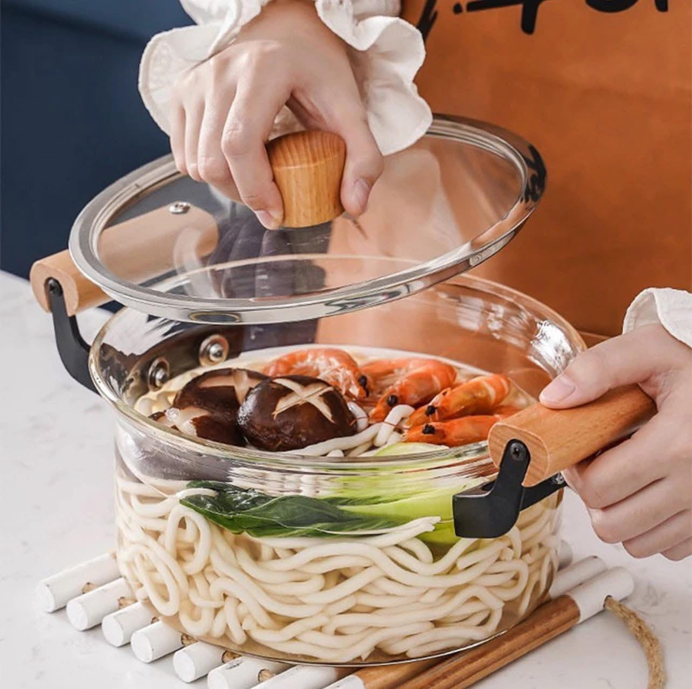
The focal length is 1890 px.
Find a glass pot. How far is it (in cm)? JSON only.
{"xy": [314, 557], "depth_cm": 74.8}
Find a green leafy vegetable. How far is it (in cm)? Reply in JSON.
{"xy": [280, 512], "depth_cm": 74.0}
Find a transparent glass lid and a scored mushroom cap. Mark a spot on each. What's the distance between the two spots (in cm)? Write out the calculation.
Transparent glass lid: at (318, 259), depth ≈ 80.4 cm
Scored mushroom cap: at (294, 414), depth ≈ 78.3 cm
Difference in the image plane ≈ 6.6 cm
Depth difference = 80.4 − 78.3 = 2.1 cm
Distance = √(difference in the image plane² + depth difference²) = √(6.6² + 2.1²) = 6.9 cm
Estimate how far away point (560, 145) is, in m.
0.999
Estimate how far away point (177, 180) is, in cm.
87.1
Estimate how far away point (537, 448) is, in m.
0.692
